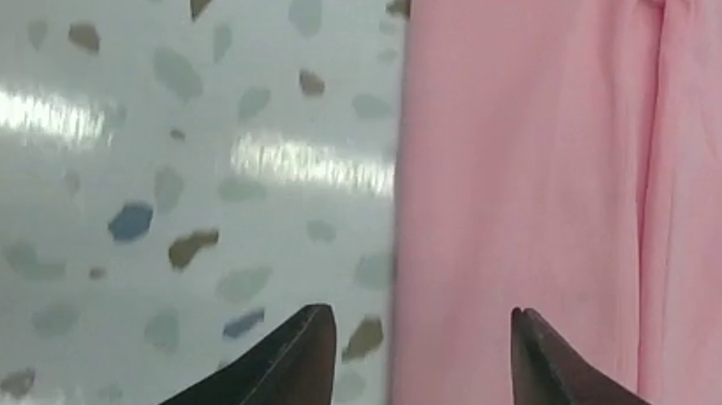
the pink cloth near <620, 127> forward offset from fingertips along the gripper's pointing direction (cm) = 15
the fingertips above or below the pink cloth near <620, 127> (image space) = below
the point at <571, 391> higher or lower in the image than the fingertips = lower
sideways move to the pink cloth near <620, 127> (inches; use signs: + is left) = -3
